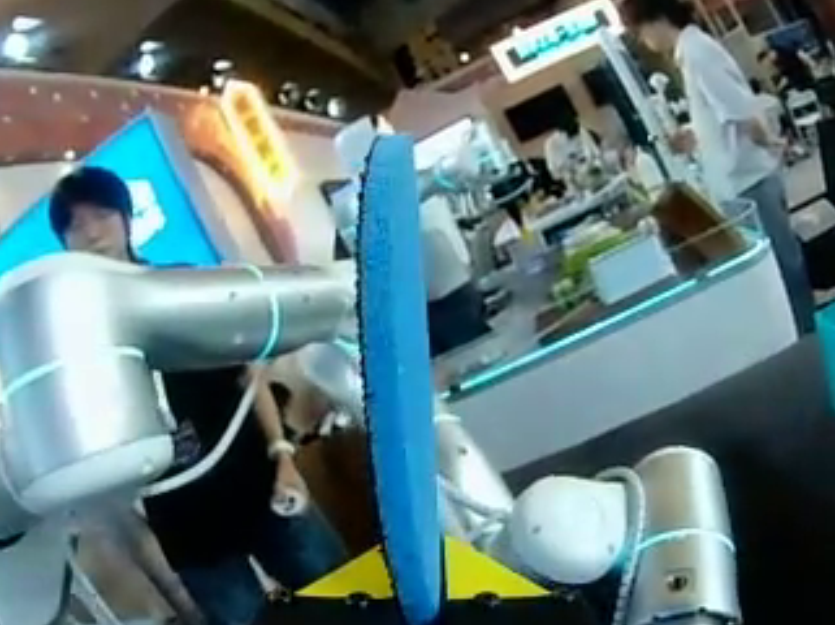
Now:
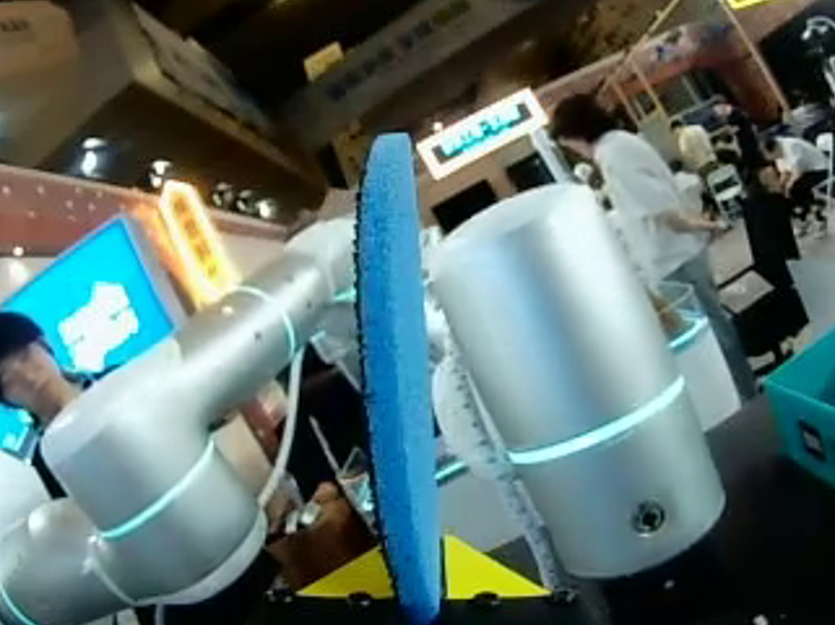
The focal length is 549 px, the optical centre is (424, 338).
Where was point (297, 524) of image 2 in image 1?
[332, 426]
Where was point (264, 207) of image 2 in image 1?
[332, 105]
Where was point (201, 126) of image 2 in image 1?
[269, 26]
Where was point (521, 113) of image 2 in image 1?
[599, 20]
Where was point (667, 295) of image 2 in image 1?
[728, 212]
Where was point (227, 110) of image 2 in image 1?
[296, 11]
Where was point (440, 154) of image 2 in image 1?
[515, 58]
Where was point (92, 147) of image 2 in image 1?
[149, 50]
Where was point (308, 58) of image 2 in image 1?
out of view
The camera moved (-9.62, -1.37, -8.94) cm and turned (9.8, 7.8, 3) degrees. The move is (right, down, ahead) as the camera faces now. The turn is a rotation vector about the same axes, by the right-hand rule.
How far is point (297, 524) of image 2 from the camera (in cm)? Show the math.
Match in image 1: (332, 426)
Lens distortion: too large to triangulate
Estimated depth: about 200.2 cm
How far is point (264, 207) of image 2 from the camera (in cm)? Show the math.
Match in image 1: (332, 105)
Lens distortion: too large to triangulate
Estimated depth: about 653.4 cm
